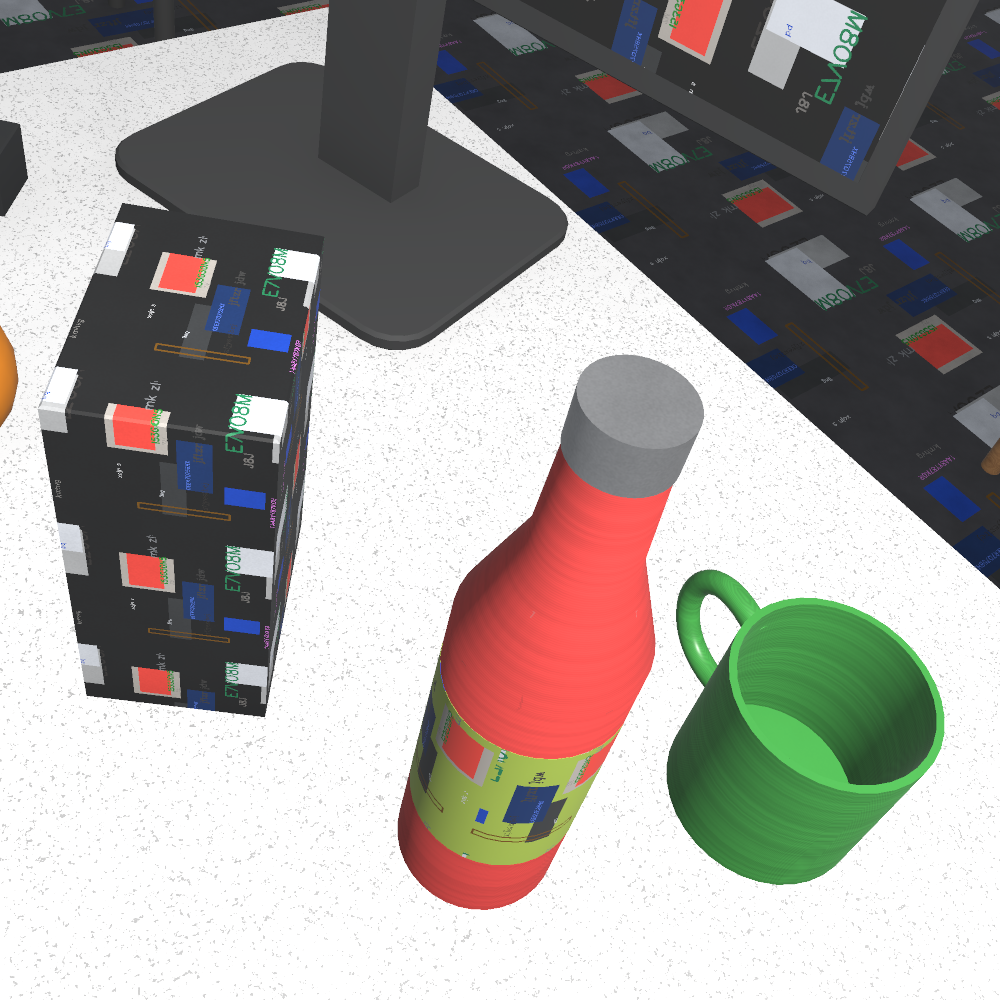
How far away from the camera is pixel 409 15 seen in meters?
0.582

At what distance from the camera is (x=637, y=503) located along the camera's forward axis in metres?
0.275

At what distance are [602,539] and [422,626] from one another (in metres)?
0.225

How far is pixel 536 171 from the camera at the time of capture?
1895 millimetres

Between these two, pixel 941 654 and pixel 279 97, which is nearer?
pixel 941 654

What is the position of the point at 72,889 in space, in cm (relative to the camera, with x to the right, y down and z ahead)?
(-14.6, 13.3, 40.2)

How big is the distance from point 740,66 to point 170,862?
0.379 metres

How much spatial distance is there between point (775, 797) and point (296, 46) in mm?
586

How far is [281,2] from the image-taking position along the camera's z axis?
2.091 metres

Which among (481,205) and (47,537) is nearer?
(47,537)

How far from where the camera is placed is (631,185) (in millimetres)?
1917

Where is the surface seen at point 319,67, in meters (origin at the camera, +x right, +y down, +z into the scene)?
(-0.114, -0.272, 0.740)

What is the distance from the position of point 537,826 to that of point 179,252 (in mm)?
217

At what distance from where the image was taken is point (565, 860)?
1.445ft

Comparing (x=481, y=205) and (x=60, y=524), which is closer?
(x=60, y=524)

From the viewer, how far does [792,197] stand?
1.980 m

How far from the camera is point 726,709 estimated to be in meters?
0.413
